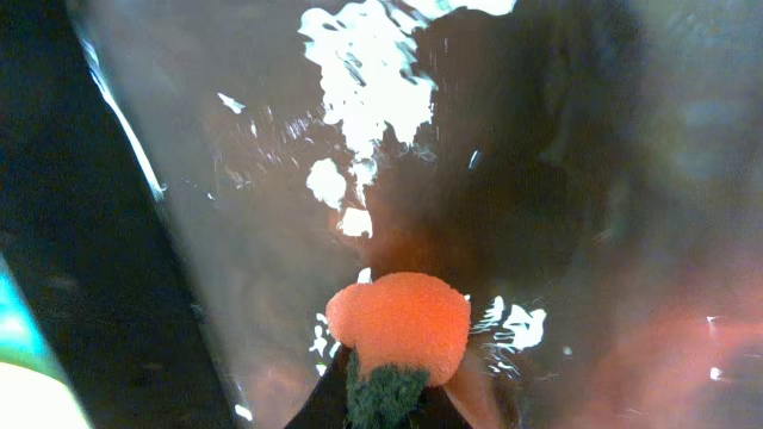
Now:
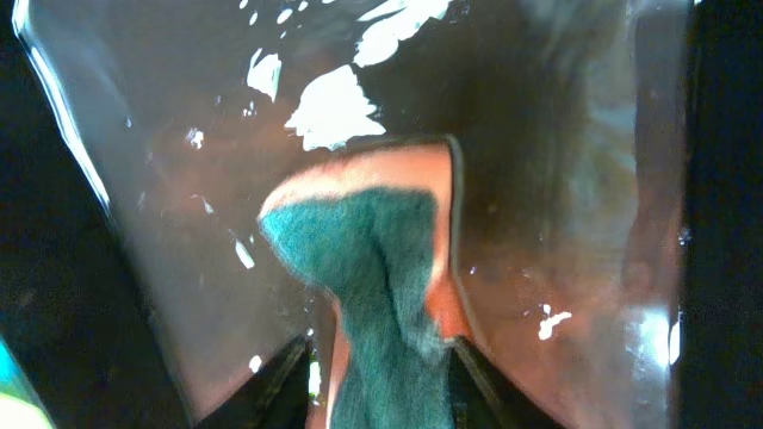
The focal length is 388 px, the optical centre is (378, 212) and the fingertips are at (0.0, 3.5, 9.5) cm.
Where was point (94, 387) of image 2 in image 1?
[134, 382]
